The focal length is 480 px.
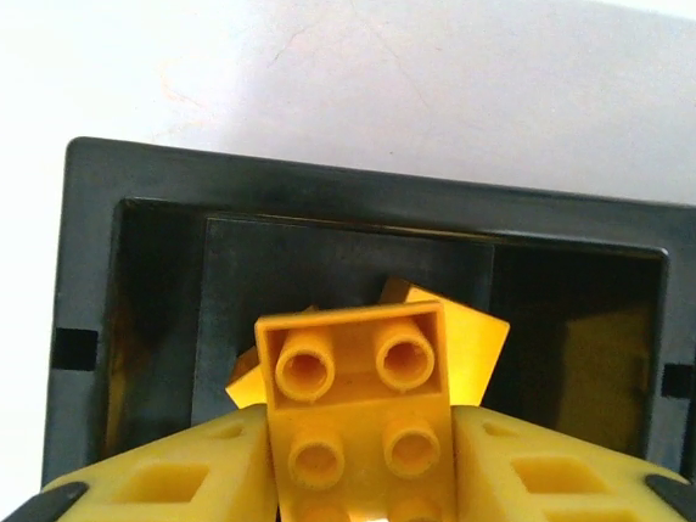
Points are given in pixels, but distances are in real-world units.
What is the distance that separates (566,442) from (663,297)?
0.040 metres

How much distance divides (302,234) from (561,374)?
0.088 metres

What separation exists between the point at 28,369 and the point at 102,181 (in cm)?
10.8

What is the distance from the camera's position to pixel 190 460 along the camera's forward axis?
0.237ft

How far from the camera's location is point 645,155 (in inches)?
6.77

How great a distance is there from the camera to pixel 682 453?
9.5 centimetres

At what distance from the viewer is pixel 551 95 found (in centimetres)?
16.6

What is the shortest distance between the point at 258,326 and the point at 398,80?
0.111 metres

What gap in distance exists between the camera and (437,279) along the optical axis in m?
0.165

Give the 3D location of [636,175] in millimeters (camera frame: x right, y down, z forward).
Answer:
(106, -31, 172)

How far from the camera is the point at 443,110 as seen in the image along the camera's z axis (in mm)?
163

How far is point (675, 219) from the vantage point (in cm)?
9.2

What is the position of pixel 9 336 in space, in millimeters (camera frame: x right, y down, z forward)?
(-107, 24, 152)

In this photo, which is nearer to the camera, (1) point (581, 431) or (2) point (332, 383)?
(2) point (332, 383)

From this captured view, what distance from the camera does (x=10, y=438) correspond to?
15.5cm

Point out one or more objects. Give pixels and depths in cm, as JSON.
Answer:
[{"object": "yellow-orange studded plastic brick", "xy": [355, 405], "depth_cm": 8.2}]

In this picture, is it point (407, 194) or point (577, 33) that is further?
point (577, 33)

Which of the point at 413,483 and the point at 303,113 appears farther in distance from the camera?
the point at 303,113
